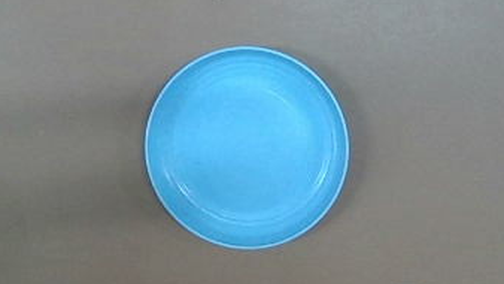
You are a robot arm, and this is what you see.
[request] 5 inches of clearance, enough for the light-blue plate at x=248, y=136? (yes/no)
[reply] No.
